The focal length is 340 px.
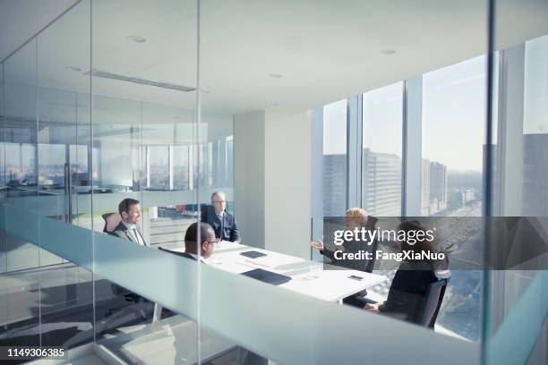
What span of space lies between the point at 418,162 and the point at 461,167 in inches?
24.2

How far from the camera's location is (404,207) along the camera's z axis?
262 cm

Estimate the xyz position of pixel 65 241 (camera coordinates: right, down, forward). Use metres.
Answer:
(-1.89, 0.54, 3.06)

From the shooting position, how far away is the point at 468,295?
1087mm

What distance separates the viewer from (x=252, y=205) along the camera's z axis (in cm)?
593

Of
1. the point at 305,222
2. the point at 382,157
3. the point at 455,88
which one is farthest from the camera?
the point at 305,222

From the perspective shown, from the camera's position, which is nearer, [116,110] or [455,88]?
[455,88]

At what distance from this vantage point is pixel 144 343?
104 inches

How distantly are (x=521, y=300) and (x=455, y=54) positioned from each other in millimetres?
1529

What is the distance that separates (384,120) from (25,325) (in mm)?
4403

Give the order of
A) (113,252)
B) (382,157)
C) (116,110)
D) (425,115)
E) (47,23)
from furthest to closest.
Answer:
(382,157) → (116,110) → (47,23) → (113,252) → (425,115)

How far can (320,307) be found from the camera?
1.26 m

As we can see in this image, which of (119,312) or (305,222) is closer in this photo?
(119,312)

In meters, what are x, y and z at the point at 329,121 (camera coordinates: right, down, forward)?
(0.90, -1.01, 5.52)

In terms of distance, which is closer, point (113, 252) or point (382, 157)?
point (113, 252)

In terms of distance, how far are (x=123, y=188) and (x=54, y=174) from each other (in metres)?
1.22

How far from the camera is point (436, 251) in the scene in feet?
6.19

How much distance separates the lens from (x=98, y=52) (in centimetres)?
298

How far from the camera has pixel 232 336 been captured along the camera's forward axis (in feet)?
5.28

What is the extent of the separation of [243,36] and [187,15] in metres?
0.53

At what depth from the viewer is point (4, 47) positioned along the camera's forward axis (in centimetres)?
360

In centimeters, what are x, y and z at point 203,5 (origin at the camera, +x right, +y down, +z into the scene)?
(-48, -121, 231)

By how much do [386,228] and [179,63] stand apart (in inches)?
98.8
